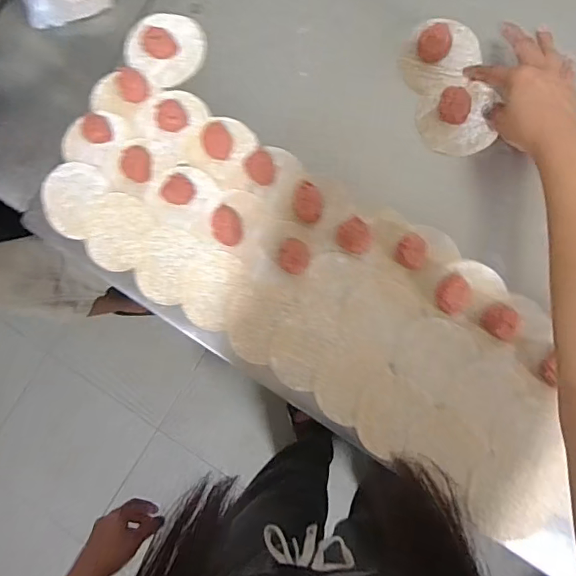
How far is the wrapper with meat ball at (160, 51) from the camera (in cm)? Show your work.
Edge pixels: (123, 50), (206, 50)
Physical size ≈ 9.4 cm
Apparent size = 206 - 123 = 83 px
Focal length ≈ 480 px
Depth = focal length × physical size / apparent size = 480 × 9.4 / 83 = 54.4 cm
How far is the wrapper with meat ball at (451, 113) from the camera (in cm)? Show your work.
Edge pixels: (418, 133), (497, 133)
Physical size ≈ 8.3 cm
Apparent size = 497 - 418 = 79 px
Depth = focal length × physical size / apparent size = 480 × 8.3 / 79 = 50.4 cm
